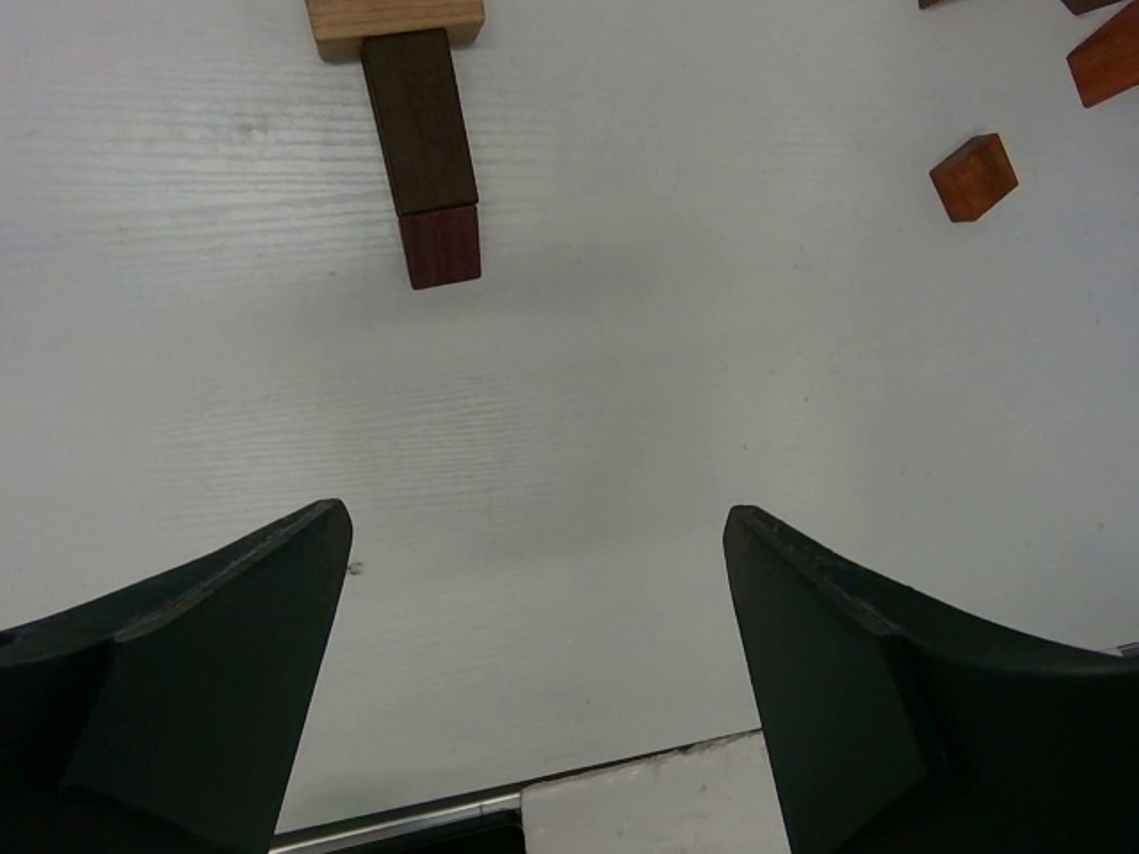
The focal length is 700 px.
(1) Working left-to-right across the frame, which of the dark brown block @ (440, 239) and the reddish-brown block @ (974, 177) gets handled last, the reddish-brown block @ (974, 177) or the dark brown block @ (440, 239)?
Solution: The reddish-brown block
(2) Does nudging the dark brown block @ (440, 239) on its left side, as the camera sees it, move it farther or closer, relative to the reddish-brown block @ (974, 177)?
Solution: Closer
